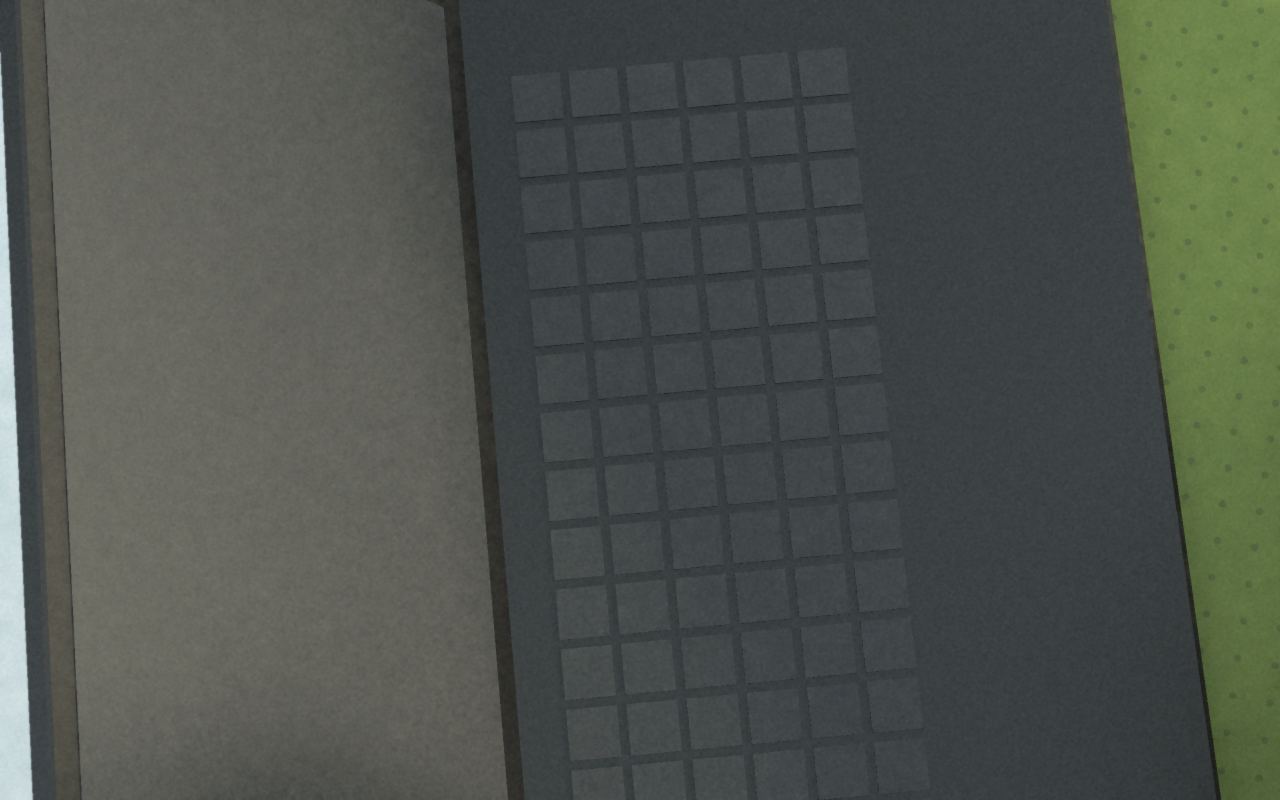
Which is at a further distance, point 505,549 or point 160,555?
point 505,549

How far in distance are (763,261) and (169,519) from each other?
0.235m

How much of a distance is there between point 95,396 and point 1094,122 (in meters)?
0.351

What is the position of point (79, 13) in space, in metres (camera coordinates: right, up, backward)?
(-0.149, 0.103, -0.638)

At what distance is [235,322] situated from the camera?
670 mm

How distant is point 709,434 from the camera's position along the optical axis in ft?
2.527

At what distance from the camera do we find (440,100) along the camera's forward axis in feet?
2.553

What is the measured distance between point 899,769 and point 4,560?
1.002 m

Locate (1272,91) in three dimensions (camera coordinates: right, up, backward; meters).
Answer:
(0.213, 0.104, -0.807)

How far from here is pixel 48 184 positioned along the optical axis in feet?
2.025

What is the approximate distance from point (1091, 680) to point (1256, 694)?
0.056 m

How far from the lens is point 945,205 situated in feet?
2.580

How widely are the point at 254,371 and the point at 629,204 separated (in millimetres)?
163

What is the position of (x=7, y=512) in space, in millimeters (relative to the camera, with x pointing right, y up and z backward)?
(-427, -76, -1620)

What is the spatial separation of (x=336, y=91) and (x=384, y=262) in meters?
0.054

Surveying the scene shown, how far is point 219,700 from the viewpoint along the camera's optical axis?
63.6 centimetres

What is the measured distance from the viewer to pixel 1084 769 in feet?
2.464

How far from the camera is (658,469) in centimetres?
76.9

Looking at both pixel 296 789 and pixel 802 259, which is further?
pixel 802 259

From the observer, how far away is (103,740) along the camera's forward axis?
59.7cm
